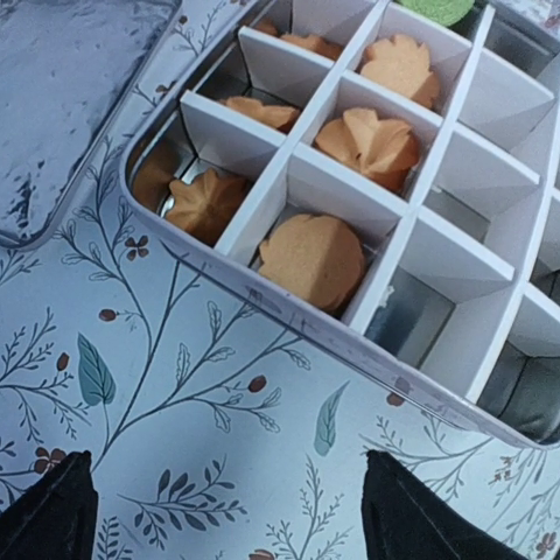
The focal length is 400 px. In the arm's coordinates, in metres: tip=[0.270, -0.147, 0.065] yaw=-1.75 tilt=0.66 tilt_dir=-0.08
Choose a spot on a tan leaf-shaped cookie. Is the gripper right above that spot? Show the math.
Tan leaf-shaped cookie: at (205, 204)
Where the gripper would land: (241, 433)
Error right in the image ≈ -0.013 m
Error up in the image ≈ 0.092 m
Image right, in the arm's axes = (cos(yaw), sin(yaw)) = (cos(-1.75), sin(-1.75)) = (-0.178, -0.984)
Image up, in the arm's axes = (-sin(yaw), cos(yaw)) = (0.984, -0.178)
Move = error right × image right + error up × image up = -0.013 × (-0.178, -0.984) + 0.092 × (0.984, -0.178) = (0.093, -0.004) m
New position = tip + move = (0.270, -0.147) + (0.093, -0.004) = (0.363, -0.151) m
Length of the move = √(0.093² + (-0.004)²) = 0.093 m
Lined up (within 0.02 m)? 0.093 ≥ 0.02, so no
